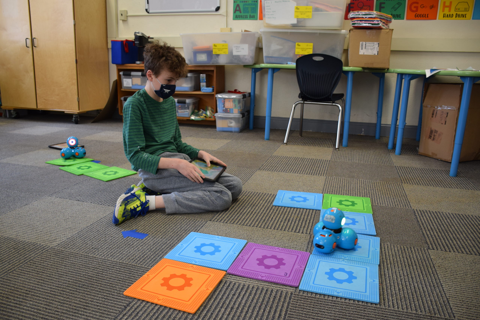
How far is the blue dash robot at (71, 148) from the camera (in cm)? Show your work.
Opposite edges: (60, 152), (85, 152)
True span ≈ 17.0 cm
Apparent span = 85 - 60 = 25 px
Focal length ≈ 360 px
Depth = focal length · true span / apparent span = 360 · 17.0 / 25 = 244.8 cm
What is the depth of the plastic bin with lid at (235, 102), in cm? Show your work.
Opposite edges: (216, 102), (250, 103)
True span ≈ 32.2 cm
Apparent span = √((250 - 216)² + (103 - 102)²) = 34 px
Depth = focal length · true span / apparent span = 360 · 32.2 / 34 = 340.9 cm
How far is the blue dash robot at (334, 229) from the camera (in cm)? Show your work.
Opposite edges: (330, 207), (330, 252)
True span ≈ 15.5 cm
Apparent span = 252 - 207 = 45 px
Depth = focal length · true span / apparent span = 360 · 15.5 / 45 = 124.0 cm
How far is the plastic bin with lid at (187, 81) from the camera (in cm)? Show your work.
Opposite edges: (175, 83), (199, 83)
True span ≈ 24.5 cm
Apparent span = 199 - 175 = 24 px
Depth = focal length · true span / apparent span = 360 · 24.5 / 24 = 367.5 cm
